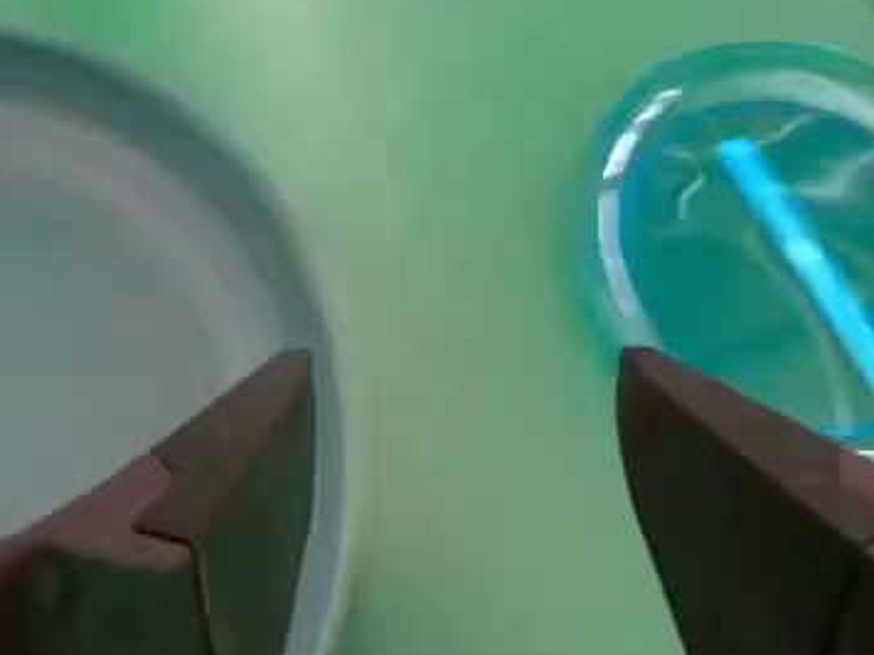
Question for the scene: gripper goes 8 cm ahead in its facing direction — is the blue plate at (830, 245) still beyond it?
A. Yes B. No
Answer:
A
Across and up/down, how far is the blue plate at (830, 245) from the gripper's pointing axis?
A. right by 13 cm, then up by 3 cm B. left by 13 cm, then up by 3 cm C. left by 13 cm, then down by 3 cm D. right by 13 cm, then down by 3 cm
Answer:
D
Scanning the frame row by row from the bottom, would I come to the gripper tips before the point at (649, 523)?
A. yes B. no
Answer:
B
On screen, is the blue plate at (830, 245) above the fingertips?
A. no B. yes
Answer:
B
